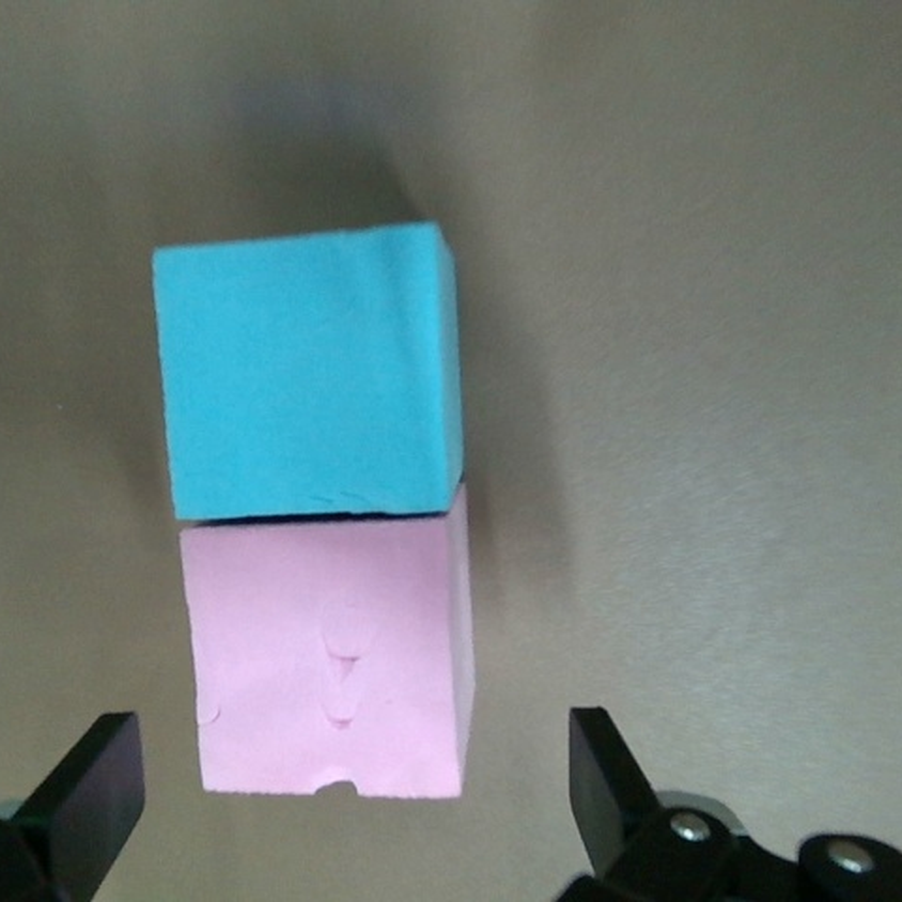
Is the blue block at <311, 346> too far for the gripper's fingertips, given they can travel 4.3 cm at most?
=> Yep
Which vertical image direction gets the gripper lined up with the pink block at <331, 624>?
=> up
